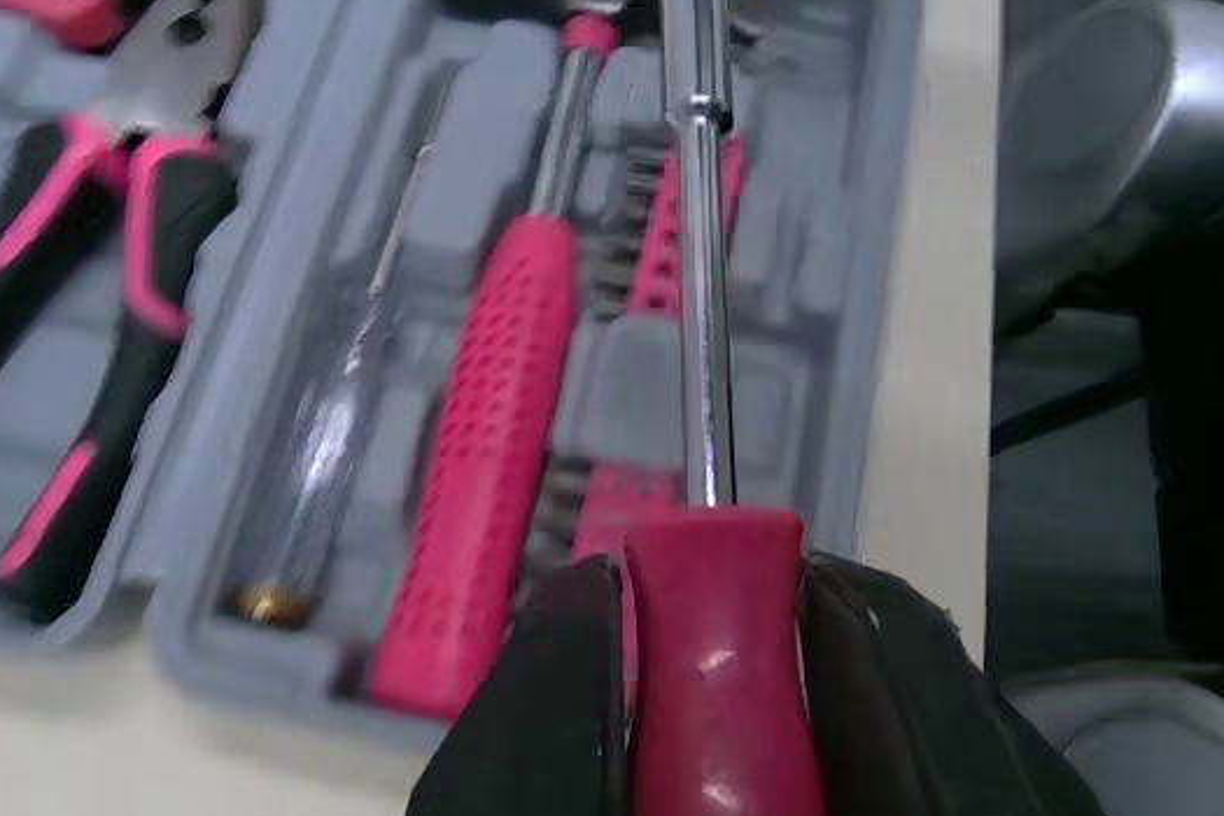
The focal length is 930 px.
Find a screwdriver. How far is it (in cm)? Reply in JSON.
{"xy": [448, 621], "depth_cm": 17.0}
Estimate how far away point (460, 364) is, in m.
0.190
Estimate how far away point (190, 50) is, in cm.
21.0
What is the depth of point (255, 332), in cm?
18.6
